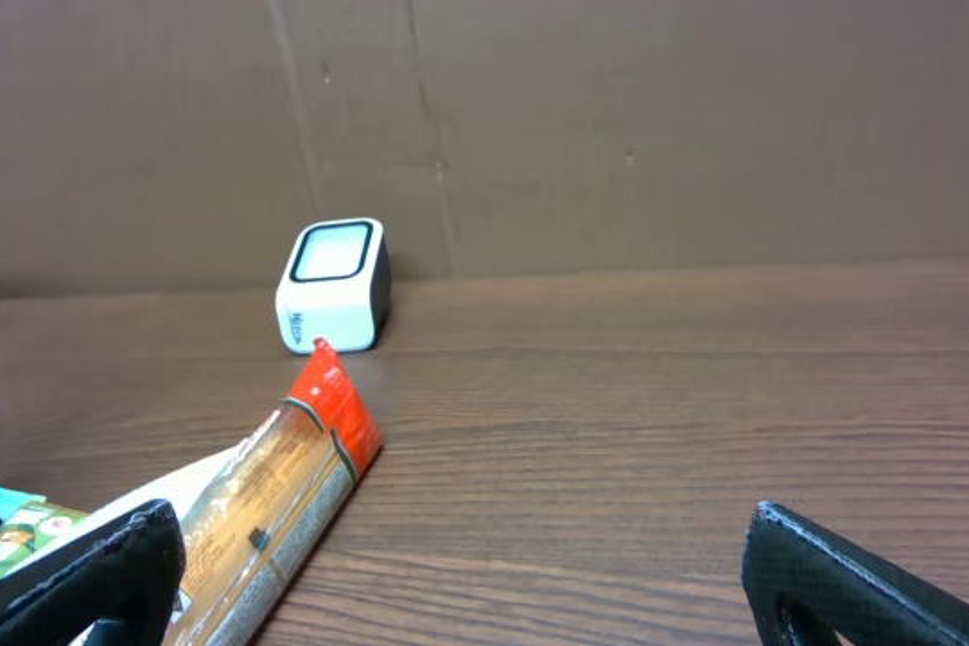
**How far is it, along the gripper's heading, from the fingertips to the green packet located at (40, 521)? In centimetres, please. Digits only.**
17.0

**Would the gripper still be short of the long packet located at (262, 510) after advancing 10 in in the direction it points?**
No

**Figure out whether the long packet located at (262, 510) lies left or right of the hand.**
left

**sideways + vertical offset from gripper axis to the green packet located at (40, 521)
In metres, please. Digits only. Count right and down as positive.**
[-0.233, 0.162]

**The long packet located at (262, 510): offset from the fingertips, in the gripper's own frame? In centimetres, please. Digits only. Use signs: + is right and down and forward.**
[-10.3, 14.3, 16.0]

